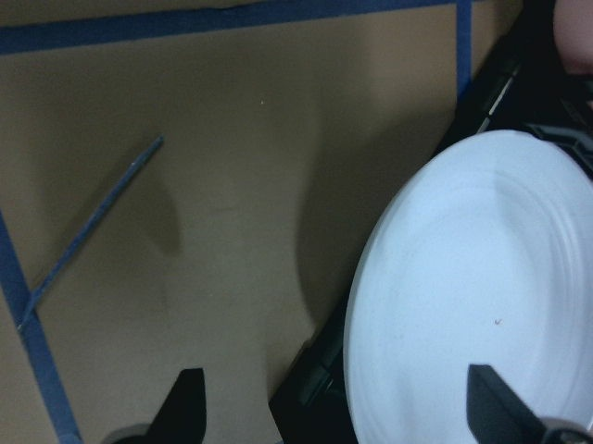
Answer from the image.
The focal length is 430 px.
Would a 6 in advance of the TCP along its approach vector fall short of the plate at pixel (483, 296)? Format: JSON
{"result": false}

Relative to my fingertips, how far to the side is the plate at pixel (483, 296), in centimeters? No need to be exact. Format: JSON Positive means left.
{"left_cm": -9}

